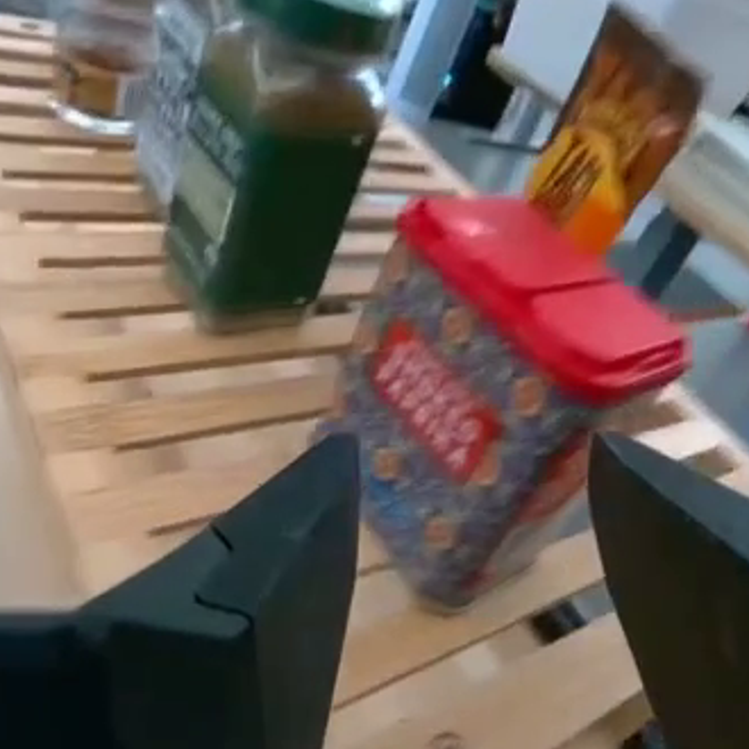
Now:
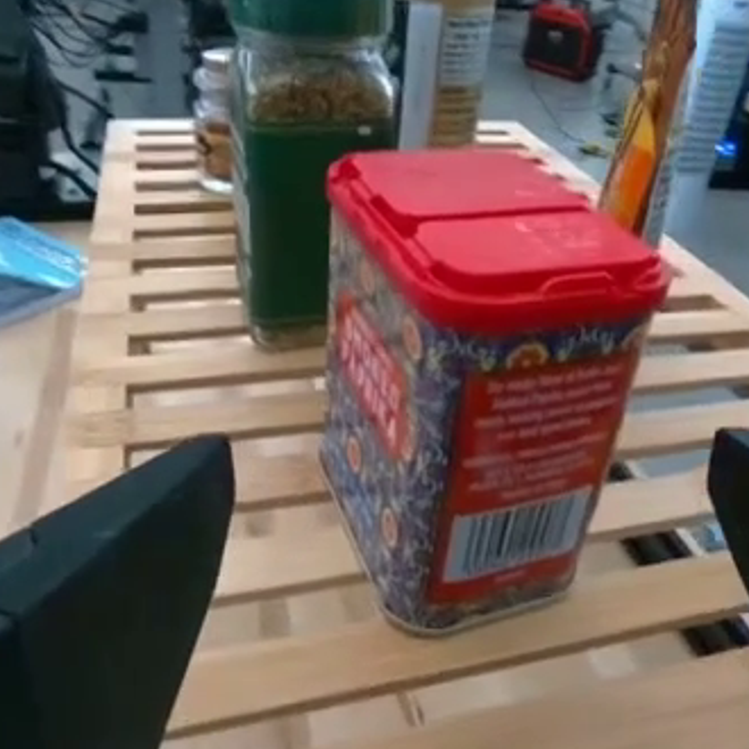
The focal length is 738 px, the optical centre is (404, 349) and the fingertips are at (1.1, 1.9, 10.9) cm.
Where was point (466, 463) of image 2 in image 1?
[539, 490]
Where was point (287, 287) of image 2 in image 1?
[251, 277]
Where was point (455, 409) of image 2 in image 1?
[551, 453]
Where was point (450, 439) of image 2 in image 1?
[538, 474]
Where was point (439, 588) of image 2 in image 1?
[476, 579]
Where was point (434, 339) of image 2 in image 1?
[556, 403]
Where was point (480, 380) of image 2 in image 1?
[577, 434]
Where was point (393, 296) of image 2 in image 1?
[506, 357]
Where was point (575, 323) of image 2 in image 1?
[645, 390]
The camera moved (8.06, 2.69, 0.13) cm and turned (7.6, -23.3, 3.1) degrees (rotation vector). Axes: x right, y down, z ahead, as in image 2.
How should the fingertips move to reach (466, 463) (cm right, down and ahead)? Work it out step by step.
Same point in image 1: (539, 490)
Lens distortion: small
Corrected for the turn = (539, 490) rotated by (-7.6, 23.3, -3.1) degrees = (923, 615)
Parallax in x = 923 - 466 = 457 px
Pixels from centre = 923 - 404 = 519 px
Depth = (focal length * move right - pixels from centre * move ahead) / parallax = (738 * 8.06 - 519 * 0.13) / 457 = (5948.28 - 67.47) / 457 = 5880.81 / 457 = 12.9 cm
Right of the camera = (x - centre x) * depth / focal length = (466 - 404) * 12.9 / 738 = 1.1 cm
Down from the camera = (y - centre y) * depth / focal length = (463 - 349) * 12.9 / 738 = 2.0 cm
From the fingertips = (right, down, depth) - fingertips = (1.1, 2.0, 12.9) - (1.1, 1.9, 10.9) = (0.0, 0.1, 2.0) cm
Between the fingers? no
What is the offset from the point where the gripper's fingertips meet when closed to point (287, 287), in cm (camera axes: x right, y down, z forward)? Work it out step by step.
Same point in image 1: (251, 277)
Lens distortion: small
Corrected for the turn = (251, 277) rotated by (-7.6, 23.3, -3.1) degrees = (555, 377)
Parallax in x = 555 - 287 = 268 px
Pixels from centre = 555 - 404 = 151 px
Depth = (focal length * move right - pixels from centre * move ahead) / parallax = (738 * 8.06 - 151 * 0.13) / 268 = (5948.28 - 19.63) / 268 = 5928.65 / 268 = 22.1 cm
Right of the camera = (x - centre x) * depth / focal length = (287 - 404) * 22.1 / 738 = -3.5 cm
Down from the camera = (y - centre y) * depth / focal length = (287 - 349) * 22.1 / 738 = -1.9 cm
From the fingertips = (right, down, depth) - fingertips = (-3.5, -1.9, 22.1) - (1.1, 1.9, 10.9) = (-4.6, -3.8, 11.2) cm
Between the fingers? no
